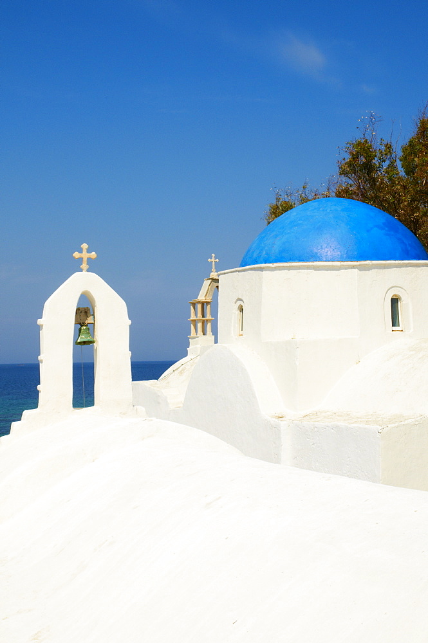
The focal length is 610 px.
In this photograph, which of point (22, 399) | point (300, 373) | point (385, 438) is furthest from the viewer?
point (22, 399)

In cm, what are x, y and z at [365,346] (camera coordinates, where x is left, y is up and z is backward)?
(-252, -41, -1016)

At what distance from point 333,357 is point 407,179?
27.0 feet

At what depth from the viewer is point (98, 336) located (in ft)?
26.9

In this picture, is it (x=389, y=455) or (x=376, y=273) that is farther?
(x=376, y=273)

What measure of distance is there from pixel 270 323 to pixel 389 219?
2938 millimetres

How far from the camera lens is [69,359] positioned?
8047 mm

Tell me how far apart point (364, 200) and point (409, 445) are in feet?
34.5

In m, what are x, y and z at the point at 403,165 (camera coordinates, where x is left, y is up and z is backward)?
(-4.90, 4.04, -15.80)

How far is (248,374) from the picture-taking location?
1019 centimetres

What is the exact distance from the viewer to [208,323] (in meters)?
18.9

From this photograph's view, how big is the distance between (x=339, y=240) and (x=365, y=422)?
11.7 feet

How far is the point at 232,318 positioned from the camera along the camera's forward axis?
37.5ft

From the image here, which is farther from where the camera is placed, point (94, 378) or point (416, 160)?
point (416, 160)

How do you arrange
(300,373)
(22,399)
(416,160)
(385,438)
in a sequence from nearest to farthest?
(385,438) < (300,373) < (416,160) < (22,399)

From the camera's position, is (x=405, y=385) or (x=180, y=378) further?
(x=180, y=378)

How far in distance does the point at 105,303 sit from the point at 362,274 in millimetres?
4419

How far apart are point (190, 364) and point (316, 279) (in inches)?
281

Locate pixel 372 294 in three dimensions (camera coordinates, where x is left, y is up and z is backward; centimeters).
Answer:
(-267, 45, -1024)

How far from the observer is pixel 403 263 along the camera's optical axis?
1034 cm

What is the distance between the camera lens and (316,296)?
10.3m

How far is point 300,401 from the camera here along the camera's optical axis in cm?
977

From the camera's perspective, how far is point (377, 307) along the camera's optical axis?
10281mm
